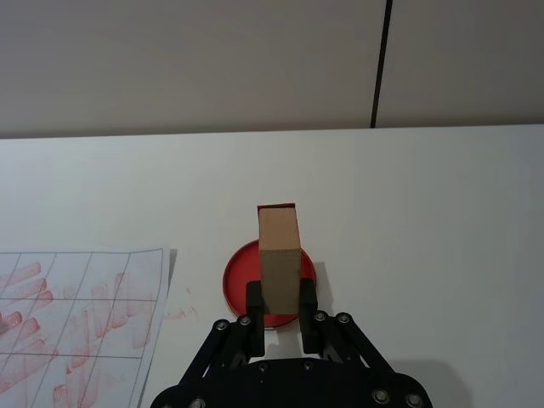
The distance from the camera to point (331,322) is 148 mm.
The distance from the camera to the red disc at (238,280) is 239 mm.
The distance from the camera to point (24,307) is 272 mm.
The distance from the camera to the stamp at (279,259) is 156 mm.
The distance from the camera to point (128,348) is 245 mm.
